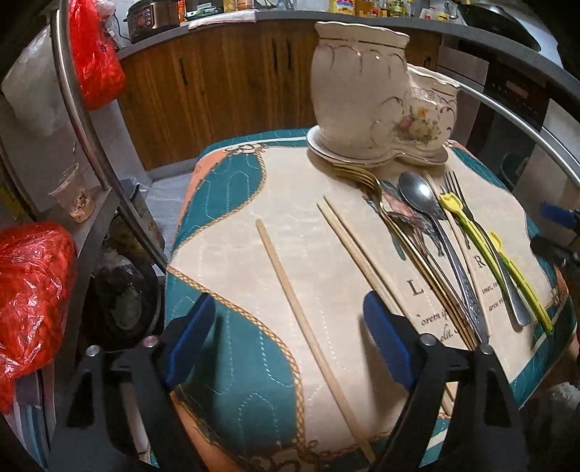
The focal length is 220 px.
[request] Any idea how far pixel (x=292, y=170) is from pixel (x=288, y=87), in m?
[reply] Roughly 0.888 m
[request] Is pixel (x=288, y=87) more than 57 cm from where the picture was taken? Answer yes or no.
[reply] Yes
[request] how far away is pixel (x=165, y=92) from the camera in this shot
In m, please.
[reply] Roughly 0.738 m
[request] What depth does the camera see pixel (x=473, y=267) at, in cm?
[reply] Roughly 14.1 cm
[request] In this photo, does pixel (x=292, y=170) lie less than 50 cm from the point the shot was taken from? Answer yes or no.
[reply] Yes
